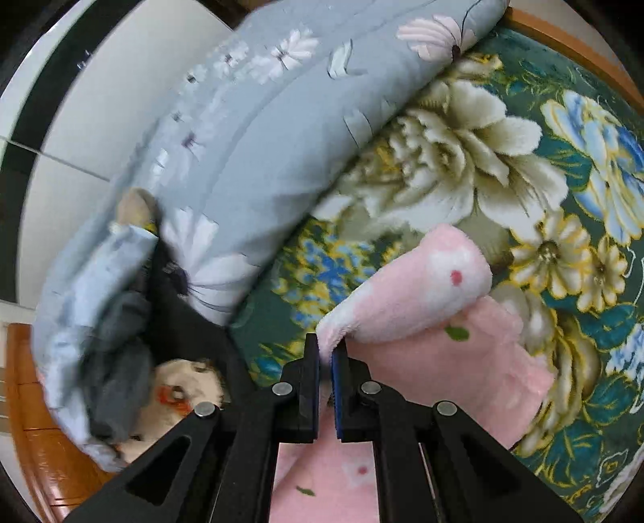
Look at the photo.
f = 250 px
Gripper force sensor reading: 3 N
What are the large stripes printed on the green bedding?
The green bedding has large flowers printed on it, not stripes.

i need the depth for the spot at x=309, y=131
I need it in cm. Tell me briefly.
Looks like 21.0 cm.

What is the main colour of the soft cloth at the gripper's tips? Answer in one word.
Pink

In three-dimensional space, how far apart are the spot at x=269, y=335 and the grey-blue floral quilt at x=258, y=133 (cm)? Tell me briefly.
About 22.6 cm.

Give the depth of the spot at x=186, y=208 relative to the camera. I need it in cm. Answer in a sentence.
The depth is 29.2 cm.

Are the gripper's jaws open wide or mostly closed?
Mostly closed

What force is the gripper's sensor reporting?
3 N

